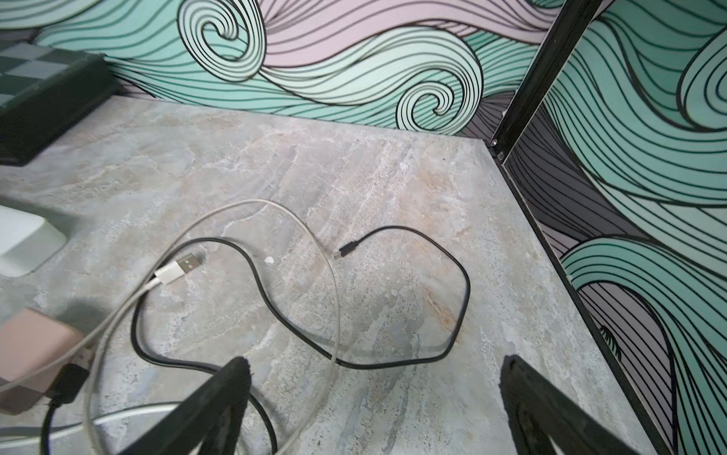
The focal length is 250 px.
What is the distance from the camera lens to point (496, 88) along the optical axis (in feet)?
1.47

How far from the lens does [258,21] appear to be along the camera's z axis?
35.9 cm

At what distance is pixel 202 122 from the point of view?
35.7cm

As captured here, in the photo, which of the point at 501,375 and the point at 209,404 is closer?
the point at 209,404

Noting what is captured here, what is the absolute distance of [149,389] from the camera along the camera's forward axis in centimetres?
17.1

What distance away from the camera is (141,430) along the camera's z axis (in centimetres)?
15.9

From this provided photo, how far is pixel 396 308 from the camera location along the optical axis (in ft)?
0.77

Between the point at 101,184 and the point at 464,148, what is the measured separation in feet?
1.57

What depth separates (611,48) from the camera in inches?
11.44

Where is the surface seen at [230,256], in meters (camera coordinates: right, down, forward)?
(-0.132, 0.027, 0.241)

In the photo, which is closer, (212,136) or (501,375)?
(501,375)

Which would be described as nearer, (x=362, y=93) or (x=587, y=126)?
(x=587, y=126)

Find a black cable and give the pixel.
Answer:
[393, 364]

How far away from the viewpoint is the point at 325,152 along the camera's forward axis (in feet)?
1.18

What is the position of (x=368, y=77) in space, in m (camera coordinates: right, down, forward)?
(-0.002, -0.228, 0.422)

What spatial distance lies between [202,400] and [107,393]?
0.533 ft

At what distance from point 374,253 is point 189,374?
175 mm
